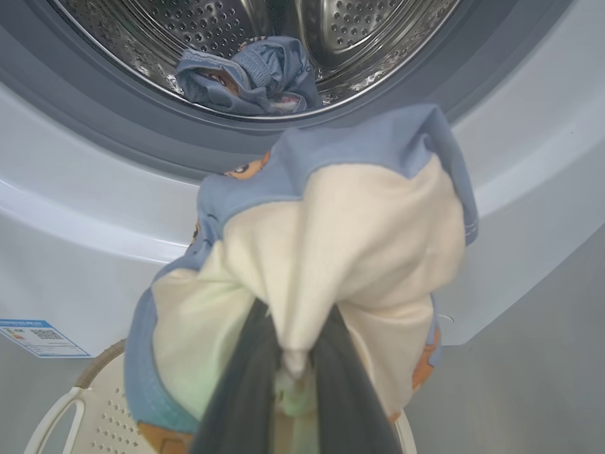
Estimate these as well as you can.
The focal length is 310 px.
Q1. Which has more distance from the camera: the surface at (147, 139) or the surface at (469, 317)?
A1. The surface at (469, 317)

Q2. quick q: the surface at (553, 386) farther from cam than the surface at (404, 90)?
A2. Yes

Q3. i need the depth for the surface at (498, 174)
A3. Around 21.2 cm

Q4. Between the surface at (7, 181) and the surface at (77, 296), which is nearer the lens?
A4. The surface at (7, 181)

